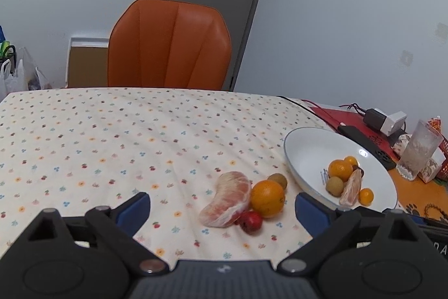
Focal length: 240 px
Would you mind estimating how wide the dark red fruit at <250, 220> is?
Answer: To grasp the dark red fruit at <250, 220>, the gripper must open about 2.5 centimetres.
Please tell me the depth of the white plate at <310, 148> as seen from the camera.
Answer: The depth of the white plate at <310, 148> is 39.8 centimetres.
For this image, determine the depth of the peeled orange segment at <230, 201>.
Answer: The peeled orange segment at <230, 201> sits 26.0 centimetres from the camera.
